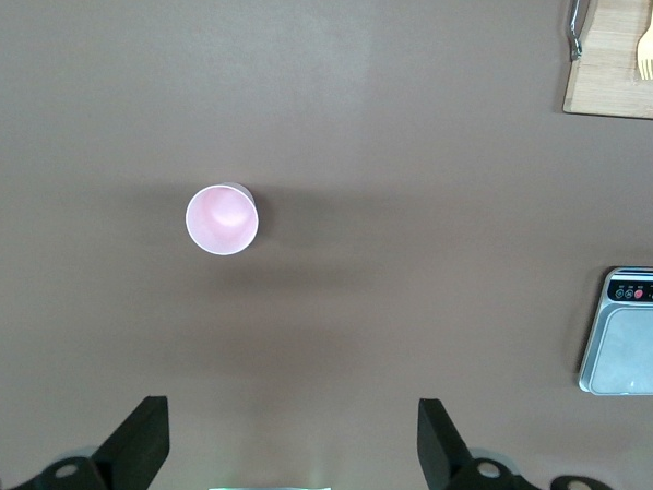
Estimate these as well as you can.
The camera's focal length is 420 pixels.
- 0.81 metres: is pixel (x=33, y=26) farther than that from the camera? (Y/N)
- N
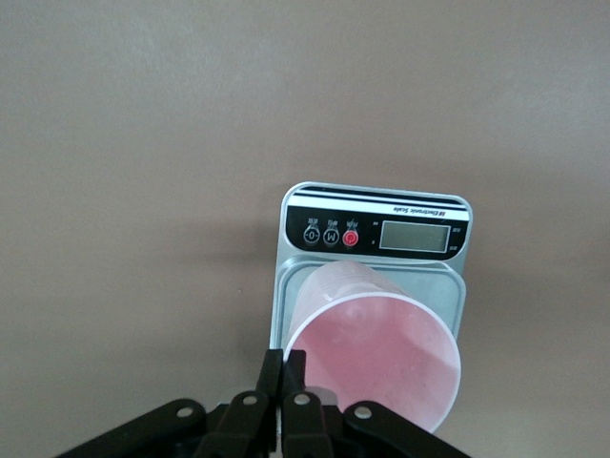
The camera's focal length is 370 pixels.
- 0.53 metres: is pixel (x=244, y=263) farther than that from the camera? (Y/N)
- N
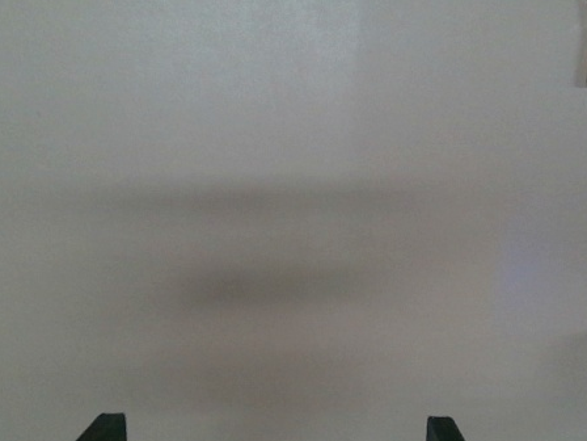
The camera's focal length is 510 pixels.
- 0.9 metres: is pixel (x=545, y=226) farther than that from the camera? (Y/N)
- N
